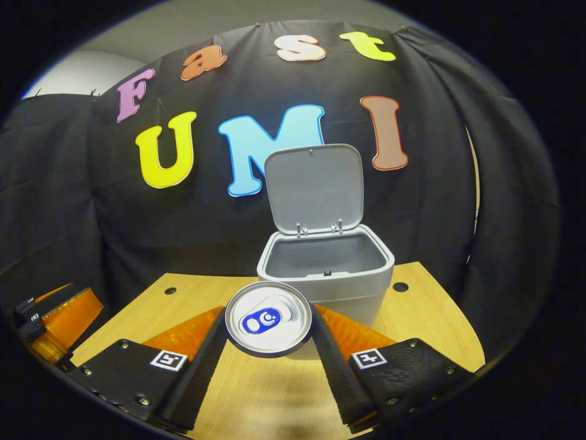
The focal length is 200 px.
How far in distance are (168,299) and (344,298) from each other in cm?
62.4

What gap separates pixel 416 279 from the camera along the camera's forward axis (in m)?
0.56

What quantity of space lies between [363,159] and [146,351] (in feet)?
2.09

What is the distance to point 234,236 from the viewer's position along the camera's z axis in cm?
63.8

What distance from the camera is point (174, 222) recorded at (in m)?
0.63

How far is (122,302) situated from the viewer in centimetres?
62.6

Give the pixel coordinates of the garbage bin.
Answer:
[326,275]

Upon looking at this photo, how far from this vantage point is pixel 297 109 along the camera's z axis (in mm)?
493

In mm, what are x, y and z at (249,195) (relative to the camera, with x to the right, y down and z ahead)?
(-132, -86, 588)

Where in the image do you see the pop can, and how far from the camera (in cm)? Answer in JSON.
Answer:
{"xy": [268, 318], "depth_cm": 11.8}

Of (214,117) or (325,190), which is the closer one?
(325,190)

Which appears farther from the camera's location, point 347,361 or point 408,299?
point 408,299

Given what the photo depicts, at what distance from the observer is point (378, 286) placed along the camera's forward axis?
220mm

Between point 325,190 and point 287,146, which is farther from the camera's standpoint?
point 287,146

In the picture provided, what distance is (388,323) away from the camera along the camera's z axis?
1.239ft

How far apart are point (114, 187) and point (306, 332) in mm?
944

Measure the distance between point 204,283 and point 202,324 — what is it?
2.123ft

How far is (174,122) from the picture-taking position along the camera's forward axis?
0.51 m

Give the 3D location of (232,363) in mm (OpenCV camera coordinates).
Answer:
(-117, 350, 290)
